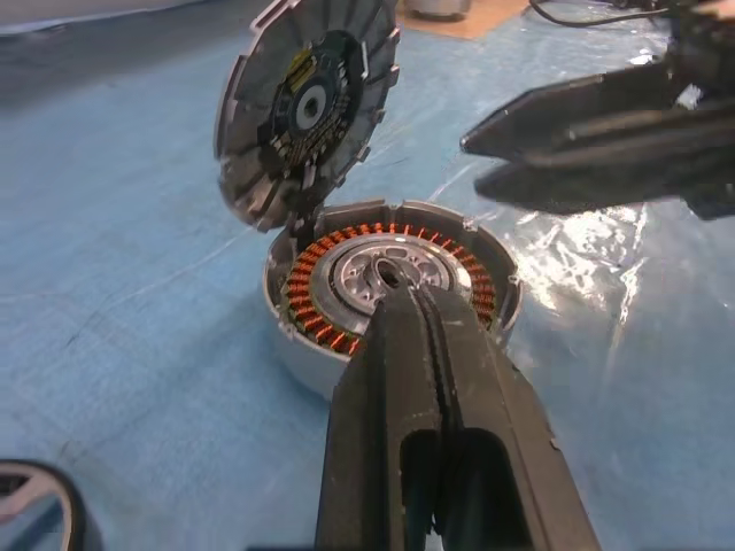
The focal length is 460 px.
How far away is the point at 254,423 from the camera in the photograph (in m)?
0.15

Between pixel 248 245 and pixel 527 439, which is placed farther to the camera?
pixel 248 245

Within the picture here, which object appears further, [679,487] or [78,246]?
[78,246]

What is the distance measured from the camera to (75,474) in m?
0.14

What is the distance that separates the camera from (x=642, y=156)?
0.14 metres

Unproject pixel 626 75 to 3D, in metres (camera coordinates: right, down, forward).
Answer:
(0.093, -0.074, 0.163)

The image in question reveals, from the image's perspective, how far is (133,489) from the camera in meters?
0.14

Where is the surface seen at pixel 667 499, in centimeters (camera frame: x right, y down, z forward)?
(9.2, 6.9, 13.9)

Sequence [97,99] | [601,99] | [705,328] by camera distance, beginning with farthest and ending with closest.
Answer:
[97,99] → [705,328] → [601,99]

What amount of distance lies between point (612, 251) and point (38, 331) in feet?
0.88

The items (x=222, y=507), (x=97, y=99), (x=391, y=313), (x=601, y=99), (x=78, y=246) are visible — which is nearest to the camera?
(x=391, y=313)

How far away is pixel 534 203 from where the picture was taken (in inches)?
6.10

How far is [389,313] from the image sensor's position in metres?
0.08

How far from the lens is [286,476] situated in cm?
14.0

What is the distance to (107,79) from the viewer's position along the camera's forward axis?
0.40m

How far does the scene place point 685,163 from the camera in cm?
13.9

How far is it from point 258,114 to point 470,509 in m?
0.12

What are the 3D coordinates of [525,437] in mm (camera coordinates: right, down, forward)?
(21, 22, 61)

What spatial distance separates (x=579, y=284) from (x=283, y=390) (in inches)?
5.68

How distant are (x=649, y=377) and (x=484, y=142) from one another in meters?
0.11

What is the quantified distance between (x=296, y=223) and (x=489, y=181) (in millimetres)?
76

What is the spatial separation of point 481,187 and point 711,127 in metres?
0.07

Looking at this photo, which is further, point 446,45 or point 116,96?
point 446,45
